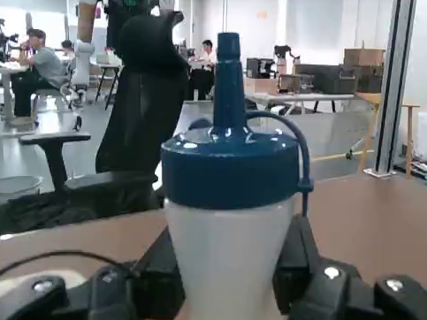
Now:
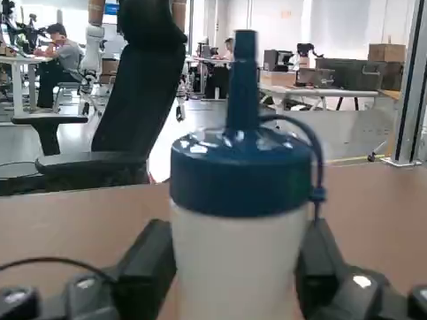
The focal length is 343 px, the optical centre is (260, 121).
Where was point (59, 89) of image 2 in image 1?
[37, 97]
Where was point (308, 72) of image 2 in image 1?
[289, 78]
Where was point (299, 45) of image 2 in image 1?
[276, 47]
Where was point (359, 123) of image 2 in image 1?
[337, 124]
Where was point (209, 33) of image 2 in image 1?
[185, 34]
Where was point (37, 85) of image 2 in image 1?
[12, 92]
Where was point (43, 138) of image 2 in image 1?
[51, 159]
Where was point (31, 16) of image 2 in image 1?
out of view
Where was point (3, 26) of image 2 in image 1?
out of view
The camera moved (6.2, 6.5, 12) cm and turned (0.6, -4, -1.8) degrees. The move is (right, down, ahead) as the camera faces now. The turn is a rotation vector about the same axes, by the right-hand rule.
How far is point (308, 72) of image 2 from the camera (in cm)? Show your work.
Same point in image 1: (289, 78)
Lens distortion: small
Without the rotation = (289, 78) rotated by (-0.6, 4, 1.8) degrees = (315, 83)
Disparity in y = 83 − 72 = 11 px
Pixels from centre = 83 − 121 = -38 px
Depth = (focal length × move down − pixels from centre × move ahead) ÷ disparity = (343 × 6.5 − (-38) × 12) ÷ 11 = (2229.5 − (-456)) ÷ 11 = 2685.5 ÷ 11 = 244.1 cm
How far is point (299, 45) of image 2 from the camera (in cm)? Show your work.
Same point in image 1: (276, 47)
Lens distortion: small
Without the rotation = (276, 47) rotated by (-0.6, 4, 1.8) degrees = (302, 51)
Disparity in y = 51 − 45 = 6 px, too small to triangulate
Estimated depth ≈ 479.9 cm
